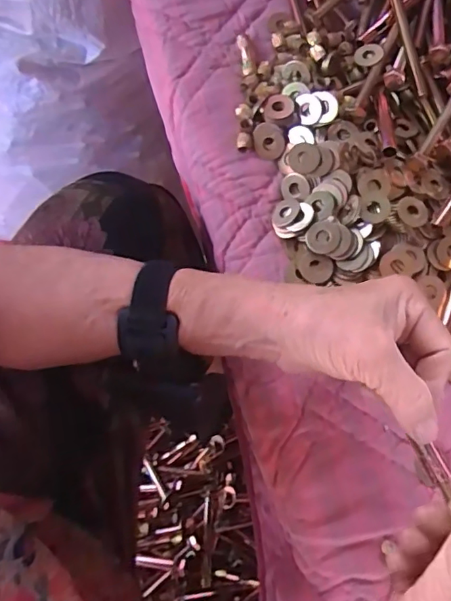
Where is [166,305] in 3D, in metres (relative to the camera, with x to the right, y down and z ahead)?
(-0.031, 0.001, 0.303)

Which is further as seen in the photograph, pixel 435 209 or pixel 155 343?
pixel 435 209

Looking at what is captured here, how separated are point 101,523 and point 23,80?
49.5cm

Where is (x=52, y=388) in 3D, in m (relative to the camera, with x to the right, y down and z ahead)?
(-0.119, 0.059, 0.397)

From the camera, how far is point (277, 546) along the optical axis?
41.5 cm

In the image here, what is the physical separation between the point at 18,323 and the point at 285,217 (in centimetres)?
18.8

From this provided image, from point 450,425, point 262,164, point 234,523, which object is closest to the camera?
point 450,425

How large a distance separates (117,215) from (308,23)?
23.1 cm

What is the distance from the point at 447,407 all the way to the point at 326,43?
0.30 meters

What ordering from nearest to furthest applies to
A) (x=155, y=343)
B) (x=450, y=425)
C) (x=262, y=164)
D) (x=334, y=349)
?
1. (x=334, y=349)
2. (x=155, y=343)
3. (x=450, y=425)
4. (x=262, y=164)

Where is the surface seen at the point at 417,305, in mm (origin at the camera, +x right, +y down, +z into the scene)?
(107, 2, 270)

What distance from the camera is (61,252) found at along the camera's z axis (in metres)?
0.33

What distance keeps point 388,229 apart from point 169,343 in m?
0.18

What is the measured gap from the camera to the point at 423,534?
267 millimetres

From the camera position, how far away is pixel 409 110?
395 mm

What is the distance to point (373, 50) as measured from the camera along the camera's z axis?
0.39 metres

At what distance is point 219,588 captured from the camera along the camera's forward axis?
690 millimetres

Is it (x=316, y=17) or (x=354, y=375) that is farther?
(x=316, y=17)

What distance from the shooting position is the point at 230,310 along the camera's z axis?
0.947 feet

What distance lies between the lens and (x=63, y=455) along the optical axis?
0.41 meters

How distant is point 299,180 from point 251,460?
23.6cm

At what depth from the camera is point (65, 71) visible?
0.62m

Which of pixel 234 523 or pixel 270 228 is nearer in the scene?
pixel 270 228
